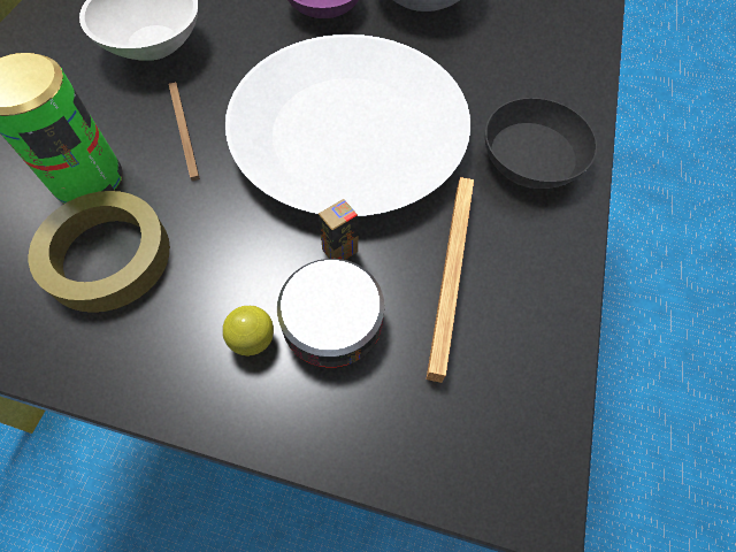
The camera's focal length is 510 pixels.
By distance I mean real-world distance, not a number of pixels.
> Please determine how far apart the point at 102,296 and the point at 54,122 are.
139 mm
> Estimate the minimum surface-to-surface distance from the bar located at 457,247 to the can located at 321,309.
43 mm
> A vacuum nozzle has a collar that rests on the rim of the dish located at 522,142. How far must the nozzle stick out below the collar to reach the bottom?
24 mm
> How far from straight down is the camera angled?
28°
